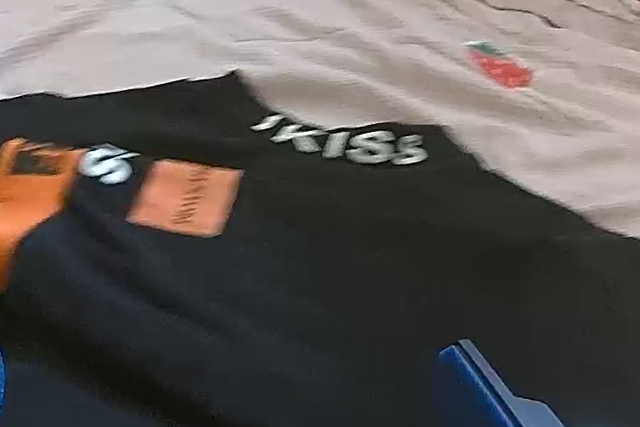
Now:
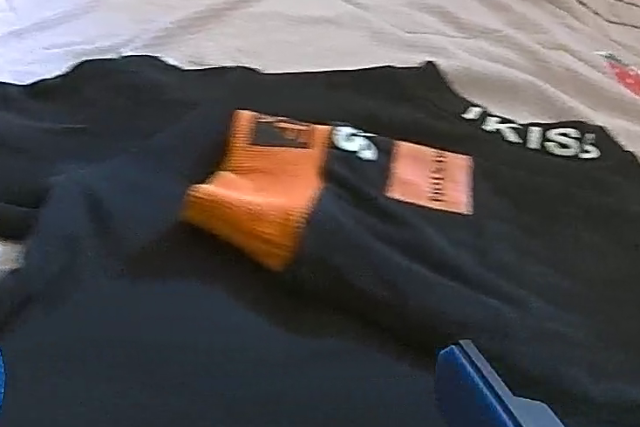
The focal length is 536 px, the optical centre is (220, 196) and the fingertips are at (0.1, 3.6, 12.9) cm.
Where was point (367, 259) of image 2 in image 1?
[67, 288]
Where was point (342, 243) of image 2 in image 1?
[49, 271]
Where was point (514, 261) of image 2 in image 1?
[255, 288]
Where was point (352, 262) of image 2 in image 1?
[52, 291]
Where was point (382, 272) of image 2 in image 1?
[75, 301]
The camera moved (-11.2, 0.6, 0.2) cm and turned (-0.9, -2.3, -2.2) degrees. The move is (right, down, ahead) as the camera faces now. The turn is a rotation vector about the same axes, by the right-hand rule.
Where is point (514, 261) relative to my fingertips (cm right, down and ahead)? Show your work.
In image 1: (255, 288)
Lens distortion: too large to triangulate
Depth ≈ 21.5 cm
Right of the camera ≈ 13.3 cm
Down from the camera ≈ 2.9 cm
Offset = (right, down, depth) − fingertips = (13.3, 2.9, 21.5) − (0.1, 3.6, 12.9) = (13.2, -0.7, 8.6) cm
Between the fingers? no
